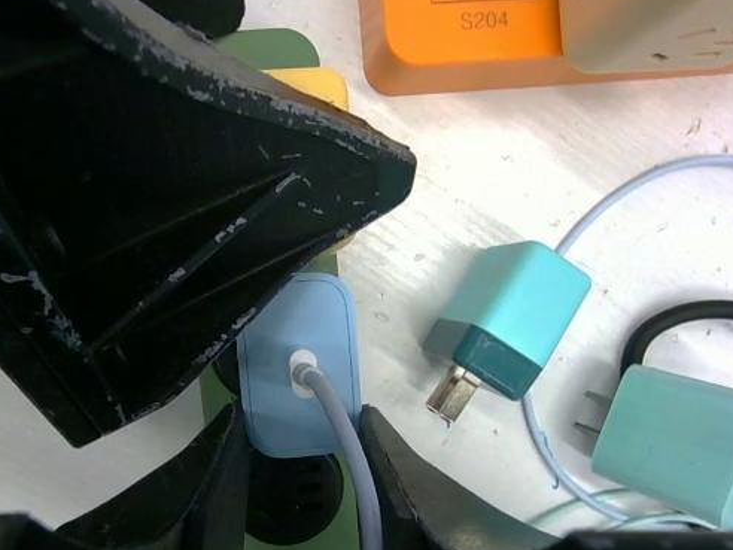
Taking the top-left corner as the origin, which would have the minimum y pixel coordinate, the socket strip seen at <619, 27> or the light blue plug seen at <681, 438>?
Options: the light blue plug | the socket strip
the socket strip
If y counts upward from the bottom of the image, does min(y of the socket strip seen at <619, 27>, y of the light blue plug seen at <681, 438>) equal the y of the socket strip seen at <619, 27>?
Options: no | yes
no
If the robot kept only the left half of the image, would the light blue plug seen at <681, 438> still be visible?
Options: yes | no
no
